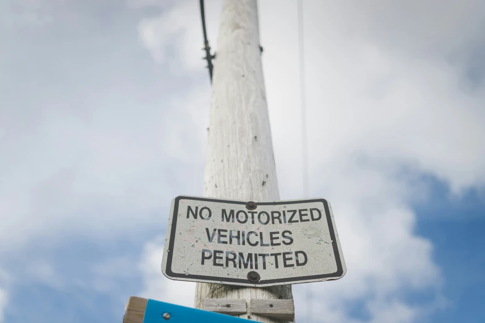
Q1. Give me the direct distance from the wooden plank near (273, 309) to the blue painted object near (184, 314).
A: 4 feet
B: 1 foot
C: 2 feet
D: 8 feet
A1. B

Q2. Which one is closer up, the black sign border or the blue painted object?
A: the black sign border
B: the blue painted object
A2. B

